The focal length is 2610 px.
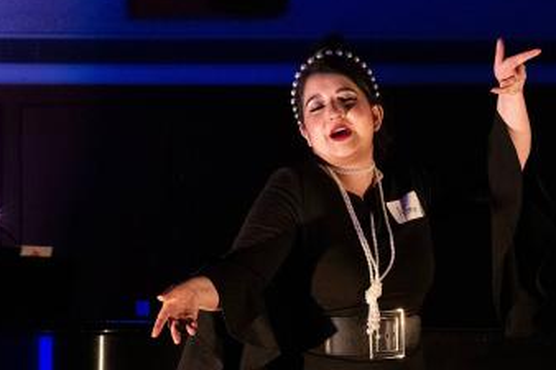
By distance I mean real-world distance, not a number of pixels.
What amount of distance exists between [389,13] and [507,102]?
9.12 metres

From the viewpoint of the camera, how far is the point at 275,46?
14404mm

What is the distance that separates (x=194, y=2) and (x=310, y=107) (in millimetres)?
8834

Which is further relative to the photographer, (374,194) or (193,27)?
(193,27)

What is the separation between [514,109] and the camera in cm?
534

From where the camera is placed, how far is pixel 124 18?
14.4 metres

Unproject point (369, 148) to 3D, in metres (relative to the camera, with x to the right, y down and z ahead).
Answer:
(0.19, -0.07, 5.33)

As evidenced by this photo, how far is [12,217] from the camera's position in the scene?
571 inches

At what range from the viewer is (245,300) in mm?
5006

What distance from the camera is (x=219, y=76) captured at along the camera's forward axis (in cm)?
1446

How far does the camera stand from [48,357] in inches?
281

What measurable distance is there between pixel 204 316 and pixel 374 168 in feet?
1.52

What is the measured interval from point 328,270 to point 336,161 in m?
0.27

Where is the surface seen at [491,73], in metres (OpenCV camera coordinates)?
(1.18, -0.62, 14.57)

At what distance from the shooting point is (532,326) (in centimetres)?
572

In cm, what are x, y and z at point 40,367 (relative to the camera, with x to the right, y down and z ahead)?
(-65, 50, 717)

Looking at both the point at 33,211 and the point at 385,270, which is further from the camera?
the point at 33,211

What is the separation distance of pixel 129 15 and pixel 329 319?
9449 mm

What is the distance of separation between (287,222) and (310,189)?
97 millimetres

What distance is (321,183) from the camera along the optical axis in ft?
17.1

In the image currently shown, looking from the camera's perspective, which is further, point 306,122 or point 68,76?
point 68,76
